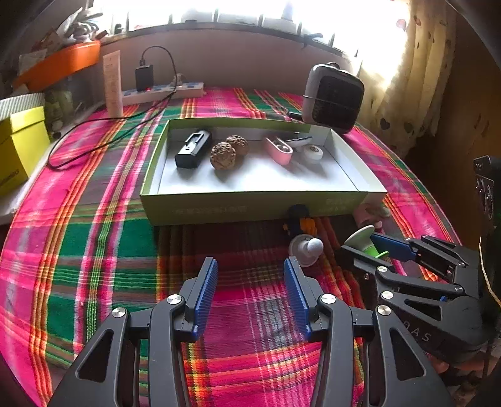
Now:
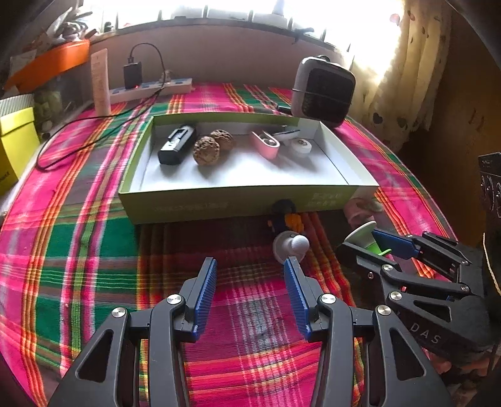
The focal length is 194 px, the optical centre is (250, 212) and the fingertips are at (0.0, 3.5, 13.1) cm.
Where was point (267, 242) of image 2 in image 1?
[283, 245]
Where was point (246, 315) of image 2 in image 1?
[263, 313]
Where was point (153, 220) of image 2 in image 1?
[173, 222]
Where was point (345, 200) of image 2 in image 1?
[355, 205]
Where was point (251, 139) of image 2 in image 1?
[265, 145]
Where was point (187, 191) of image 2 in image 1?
[205, 194]
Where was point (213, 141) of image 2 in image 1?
[230, 146]
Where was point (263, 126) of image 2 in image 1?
[276, 132]
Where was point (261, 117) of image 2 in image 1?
[274, 123]
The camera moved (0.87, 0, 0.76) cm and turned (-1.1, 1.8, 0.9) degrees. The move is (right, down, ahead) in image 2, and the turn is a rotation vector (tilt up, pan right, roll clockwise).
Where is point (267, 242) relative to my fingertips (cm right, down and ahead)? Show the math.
Same point in image 1: (283, 245)
Lens distortion: small
With the camera's turn undone = (283, 245) rotated by (1.1, -1.8, -0.9) degrees = (277, 241)
Parallax in x = 277 - 267 = 10 px
Pixels from centre = 277 - 250 = 27 px
Depth = (focal length * move right - pixels from centre * move ahead) / parallax = (194 * 0.87 - 27 * 0.76) / 10 = (168.78 - 20.52) / 10 = 148.26 / 10 = 14.8 cm
Right of the camera = (x - centre x) * depth / focal length = (267 - 250) * 14.8 / 194 = 1.3 cm
Down from the camera = (y - centre y) * depth / focal length = (242 - 212) * 14.8 / 194 = 2.3 cm
Offset = (right, down, depth) - fingertips = (1.3, 2.3, 14.8) - (0.0, 3.5, 13.1) = (1.3, -1.2, 1.7) cm
Is that point where the fingertips would close? no
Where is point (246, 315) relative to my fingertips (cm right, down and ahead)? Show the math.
Same point in image 1: (263, 313)
Lens distortion: too large to triangulate
Depth by eye ~ 11.3 cm
Right of the camera ~ -0.3 cm
Down from the camera ~ 6.6 cm
Offset = (right, down, depth) - fingertips = (-0.3, 6.6, 11.3) - (0.0, 3.5, 13.1) = (-0.3, 3.1, -1.8) cm
Is that point where the fingertips would close? no
